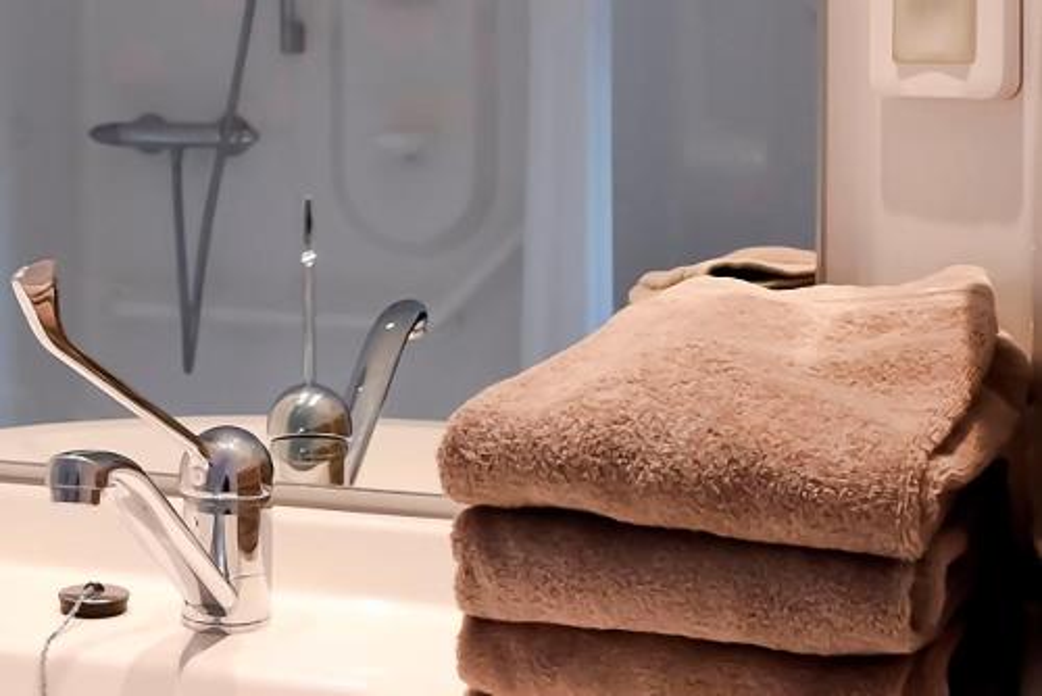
From the chrome faucet seen at 205,486, how far is the tall faucet spout seen at 144,522? ~5 centimetres
Tell me by how much the tall faucet spout seen at 144,522 is farther from the camera than the folded terry towel seen at 755,413. About 32 centimetres.
Would you say point 123,215 or point 1007,69 is farther from the camera? It's point 123,215.
Camera-to-chrome faucet seen at 205,486 range? Approximately 150 centimetres.
Depth to point 434,271, please. Point 434,271 sits about 164 centimetres away.
